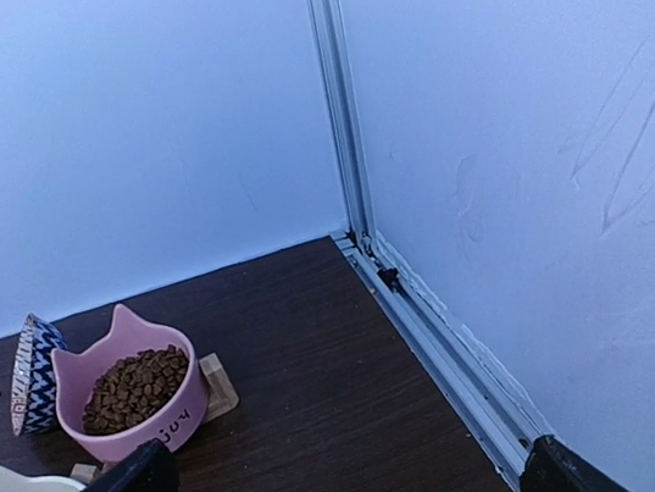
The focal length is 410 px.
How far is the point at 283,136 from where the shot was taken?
0.509 metres

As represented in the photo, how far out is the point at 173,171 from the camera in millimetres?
488

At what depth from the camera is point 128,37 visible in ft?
1.339

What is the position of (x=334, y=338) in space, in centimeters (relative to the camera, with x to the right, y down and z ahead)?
(0.6, 8.4, 37.0)

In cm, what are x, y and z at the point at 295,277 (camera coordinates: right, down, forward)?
(-3.6, 3.6, 47.3)

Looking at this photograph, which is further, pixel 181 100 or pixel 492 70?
pixel 181 100

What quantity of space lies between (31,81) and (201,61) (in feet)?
0.724

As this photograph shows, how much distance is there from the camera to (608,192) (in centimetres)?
17.3

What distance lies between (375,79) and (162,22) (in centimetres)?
26.0

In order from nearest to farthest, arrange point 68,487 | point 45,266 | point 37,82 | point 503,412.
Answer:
point 68,487 → point 503,412 → point 37,82 → point 45,266

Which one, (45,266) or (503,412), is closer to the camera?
(503,412)

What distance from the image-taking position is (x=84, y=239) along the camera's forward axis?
485mm

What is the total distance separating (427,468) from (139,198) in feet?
1.452

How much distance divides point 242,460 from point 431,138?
300 millimetres

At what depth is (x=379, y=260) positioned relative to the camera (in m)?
0.520

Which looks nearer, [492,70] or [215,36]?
[492,70]

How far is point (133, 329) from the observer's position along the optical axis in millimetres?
333

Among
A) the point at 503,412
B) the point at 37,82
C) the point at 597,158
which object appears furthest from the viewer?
the point at 37,82

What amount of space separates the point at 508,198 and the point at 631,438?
17.6 cm

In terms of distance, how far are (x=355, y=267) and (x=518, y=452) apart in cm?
28.4

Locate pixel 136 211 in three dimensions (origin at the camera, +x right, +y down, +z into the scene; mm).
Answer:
(-246, -44, 492)

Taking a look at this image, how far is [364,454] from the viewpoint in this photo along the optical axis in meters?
0.257

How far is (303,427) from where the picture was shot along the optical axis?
287mm
